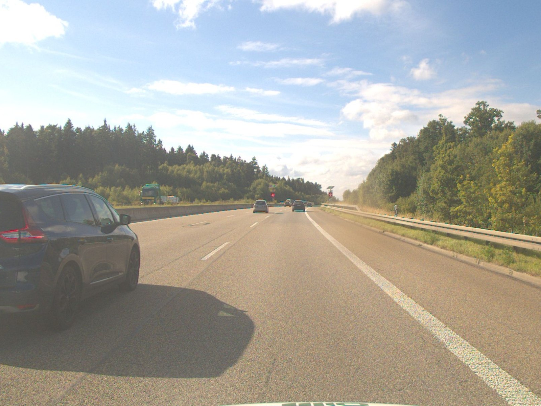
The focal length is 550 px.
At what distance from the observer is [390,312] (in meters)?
7.53

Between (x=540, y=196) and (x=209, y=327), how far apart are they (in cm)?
4333

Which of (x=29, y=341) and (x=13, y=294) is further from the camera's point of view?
(x=29, y=341)

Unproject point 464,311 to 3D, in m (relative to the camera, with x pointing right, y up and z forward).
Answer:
(2.75, -1.46, 7.64)

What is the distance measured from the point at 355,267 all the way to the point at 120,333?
7.25m

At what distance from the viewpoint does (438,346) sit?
5756 millimetres

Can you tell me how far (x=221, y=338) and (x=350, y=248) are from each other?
1158 centimetres

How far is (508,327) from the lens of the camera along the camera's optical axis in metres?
6.59

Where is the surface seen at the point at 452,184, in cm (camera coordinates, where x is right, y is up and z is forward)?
(1329, 130, 3916)

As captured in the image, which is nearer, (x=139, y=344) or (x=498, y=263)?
(x=139, y=344)

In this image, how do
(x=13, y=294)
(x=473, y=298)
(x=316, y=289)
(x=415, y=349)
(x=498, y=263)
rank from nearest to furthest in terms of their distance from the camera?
(x=13, y=294), (x=415, y=349), (x=473, y=298), (x=316, y=289), (x=498, y=263)

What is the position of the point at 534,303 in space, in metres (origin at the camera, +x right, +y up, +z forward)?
(4.06, -1.47, 8.23)

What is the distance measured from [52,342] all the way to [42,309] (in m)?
0.50

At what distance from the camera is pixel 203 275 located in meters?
10.9

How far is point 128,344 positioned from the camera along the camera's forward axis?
5751mm

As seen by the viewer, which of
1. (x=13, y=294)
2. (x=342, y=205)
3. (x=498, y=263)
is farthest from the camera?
(x=342, y=205)

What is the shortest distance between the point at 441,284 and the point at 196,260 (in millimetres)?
6156

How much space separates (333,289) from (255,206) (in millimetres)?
56424

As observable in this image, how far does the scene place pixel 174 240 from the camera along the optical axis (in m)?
20.2

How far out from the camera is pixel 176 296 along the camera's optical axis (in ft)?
28.1

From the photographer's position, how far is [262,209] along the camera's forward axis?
215 ft

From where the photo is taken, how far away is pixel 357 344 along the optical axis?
18.7 ft
